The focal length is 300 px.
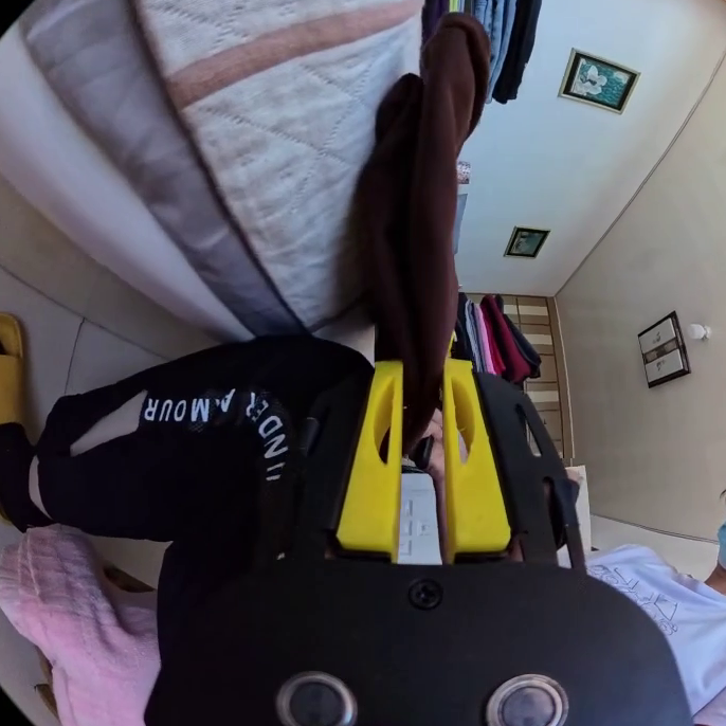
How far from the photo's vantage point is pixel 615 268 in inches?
111.46

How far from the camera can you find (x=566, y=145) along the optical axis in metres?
2.035

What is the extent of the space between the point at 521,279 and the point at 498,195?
1.946 metres

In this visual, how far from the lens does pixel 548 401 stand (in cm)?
435.7

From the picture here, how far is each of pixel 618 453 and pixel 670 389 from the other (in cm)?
124.5

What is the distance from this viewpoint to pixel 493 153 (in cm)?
240.7

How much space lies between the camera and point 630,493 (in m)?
2.473

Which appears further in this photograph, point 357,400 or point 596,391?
point 596,391

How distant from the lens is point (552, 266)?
3.907m

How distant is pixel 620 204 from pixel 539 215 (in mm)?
1119

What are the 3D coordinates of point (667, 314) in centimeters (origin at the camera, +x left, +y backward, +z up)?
(-315.1, -200.5, 53.4)

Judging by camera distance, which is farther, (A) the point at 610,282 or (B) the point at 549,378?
(B) the point at 549,378

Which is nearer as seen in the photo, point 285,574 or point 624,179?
point 285,574

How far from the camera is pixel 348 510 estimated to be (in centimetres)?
6.9

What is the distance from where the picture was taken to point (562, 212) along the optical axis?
288.6 cm

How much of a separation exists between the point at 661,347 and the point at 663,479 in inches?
58.16

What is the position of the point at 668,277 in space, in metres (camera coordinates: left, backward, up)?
(-3.127, -1.926, 0.931)

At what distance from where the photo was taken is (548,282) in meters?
4.312

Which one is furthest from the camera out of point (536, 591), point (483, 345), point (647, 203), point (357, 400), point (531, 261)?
point (531, 261)

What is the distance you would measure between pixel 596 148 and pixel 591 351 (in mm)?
2837

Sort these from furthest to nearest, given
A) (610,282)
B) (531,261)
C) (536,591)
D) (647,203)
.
(531,261)
(610,282)
(647,203)
(536,591)

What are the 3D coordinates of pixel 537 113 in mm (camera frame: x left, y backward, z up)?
(-1498, -1840, 2353)

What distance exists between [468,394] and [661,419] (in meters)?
3.767
